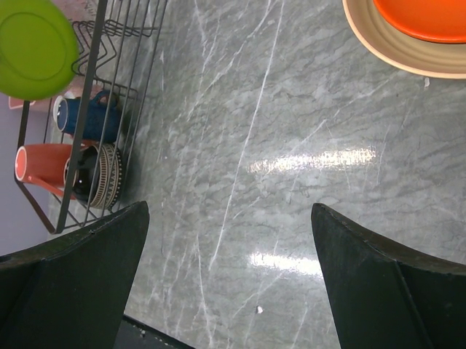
- quick one: does the orange plate at (435, 21) move right or left to get to the orange mug?
- Left
- Which way does the orange mug have to go in the picture to reach the orange plate at (435, 21)? Up or down?
- Up
- Direction check: does moving the small dark blue cup to the orange plate at (435, 21) mean going left or right in the image?
- Right
- Seen in this image, does the tan-yellow plate at (434, 59) lie left or right of the gripper?
- Right
